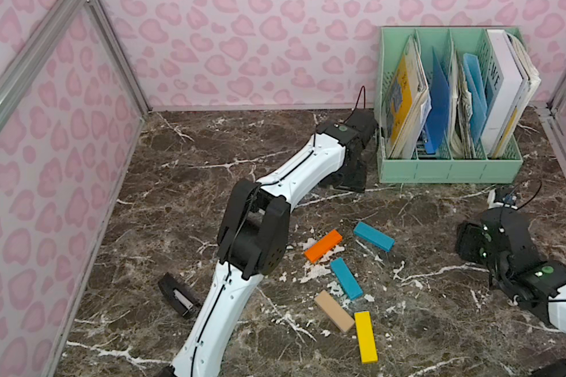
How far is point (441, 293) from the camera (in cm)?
89.2
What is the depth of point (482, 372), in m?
0.798
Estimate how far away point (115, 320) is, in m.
0.864
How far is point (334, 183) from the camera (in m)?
0.937
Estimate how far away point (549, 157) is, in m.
1.123
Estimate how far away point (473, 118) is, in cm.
95.8
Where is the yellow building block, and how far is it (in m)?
(367, 343), 0.820 m
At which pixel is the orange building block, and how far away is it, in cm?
(323, 245), 96.0 cm
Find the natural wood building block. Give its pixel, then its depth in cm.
(340, 317), 85.6 cm
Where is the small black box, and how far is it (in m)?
(181, 296), 0.877 m
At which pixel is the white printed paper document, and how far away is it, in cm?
(411, 107), 95.1 cm
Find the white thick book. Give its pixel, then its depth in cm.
(503, 96), 94.8 cm
